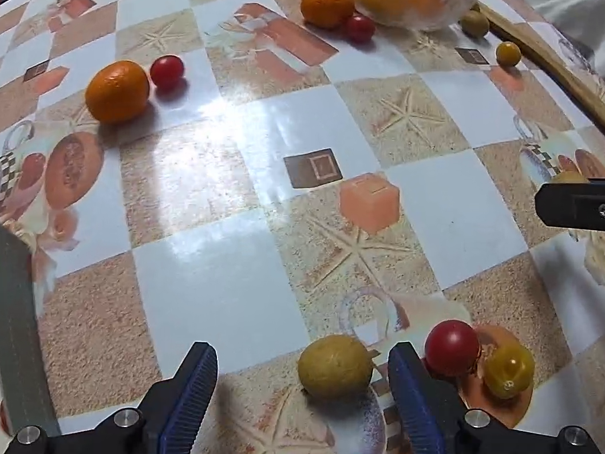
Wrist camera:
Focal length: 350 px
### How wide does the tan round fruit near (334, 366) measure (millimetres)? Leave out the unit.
27

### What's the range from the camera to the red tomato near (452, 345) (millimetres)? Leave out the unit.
124

